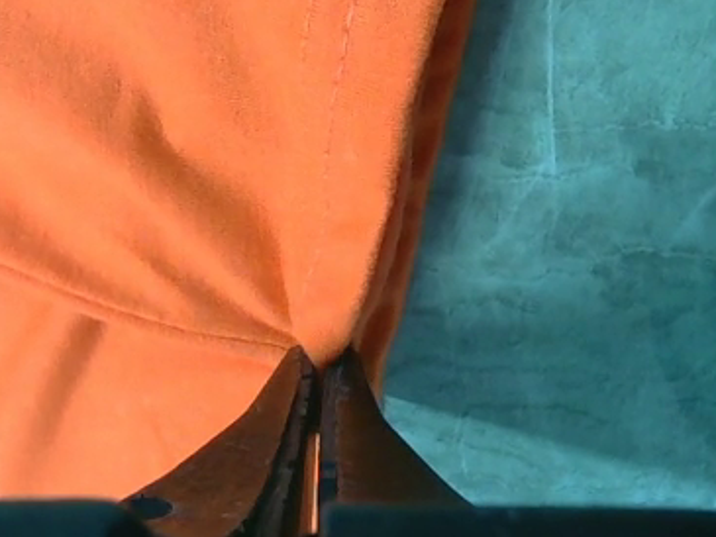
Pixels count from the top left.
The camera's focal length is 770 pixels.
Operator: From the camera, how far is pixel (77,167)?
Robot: 148 millimeters
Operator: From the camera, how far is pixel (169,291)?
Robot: 153 millimeters
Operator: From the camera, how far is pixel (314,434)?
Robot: 108 millimeters
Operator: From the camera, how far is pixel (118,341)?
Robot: 168 millimeters
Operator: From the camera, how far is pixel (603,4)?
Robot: 111 millimeters
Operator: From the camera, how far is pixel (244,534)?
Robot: 63 millimeters
